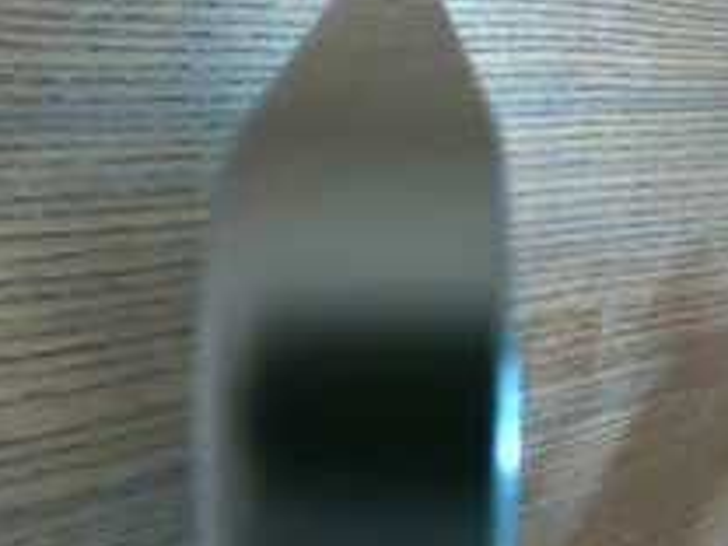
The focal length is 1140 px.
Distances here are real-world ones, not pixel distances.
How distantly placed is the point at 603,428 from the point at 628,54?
0.271 feet

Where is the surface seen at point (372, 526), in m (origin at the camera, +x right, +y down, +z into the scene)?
(0.000, 0.012, 0.053)

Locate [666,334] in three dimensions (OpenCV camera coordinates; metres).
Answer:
(0.071, 0.015, 0.266)

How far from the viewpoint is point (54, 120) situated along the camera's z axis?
0.16 meters

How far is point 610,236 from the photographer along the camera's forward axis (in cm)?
24.4

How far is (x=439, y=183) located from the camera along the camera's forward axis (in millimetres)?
56

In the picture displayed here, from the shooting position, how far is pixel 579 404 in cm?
24.7

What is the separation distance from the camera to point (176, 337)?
17.5cm

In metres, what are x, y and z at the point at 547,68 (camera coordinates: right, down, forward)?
(0.036, -0.039, 0.222)

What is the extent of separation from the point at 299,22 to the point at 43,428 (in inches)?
2.90

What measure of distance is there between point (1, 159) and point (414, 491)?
11.5 centimetres

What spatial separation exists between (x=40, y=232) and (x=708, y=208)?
0.551 feet

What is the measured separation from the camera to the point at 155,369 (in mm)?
174

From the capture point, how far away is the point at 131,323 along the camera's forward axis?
17.0 centimetres

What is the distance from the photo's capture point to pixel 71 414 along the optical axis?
16.5cm

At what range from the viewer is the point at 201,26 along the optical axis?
0.17 metres

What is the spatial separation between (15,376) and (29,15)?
49 mm
